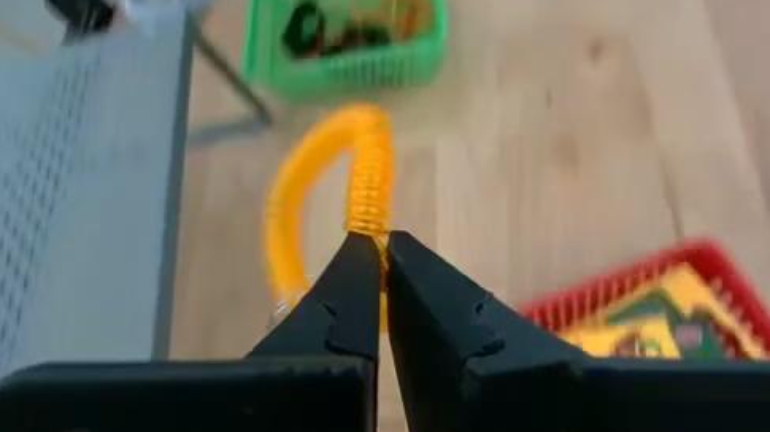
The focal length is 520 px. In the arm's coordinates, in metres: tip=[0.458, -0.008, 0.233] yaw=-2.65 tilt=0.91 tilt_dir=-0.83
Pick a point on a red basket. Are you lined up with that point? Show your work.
Red basket: at (562, 307)
Going straight down, the gripper lands at: (468, 378)
Error right in the image ~ 0.053 m
Error up in the image ~ 0.025 m
Image right, in the arm's axes = (cos(yaw), sin(yaw)) = (cos(-2.65), sin(-2.65)) = (-0.882, -0.472)
Image up, in the arm's axes = (-sin(yaw), cos(yaw)) = (0.472, -0.882)
Move = error right * image right + error up * image up = 0.053 * (-0.882, -0.472) + 0.025 * (0.472, -0.882) = (-0.035, -0.047) m
New position = tip + move = (0.458, -0.008) + (-0.035, -0.047) = (0.423, -0.055) m
Distance to move = sqrt((-0.035)**2 + (-0.047)**2) = 0.059 m
Lined up (within 0.02 m)? 0.059 >= 0.02, so no
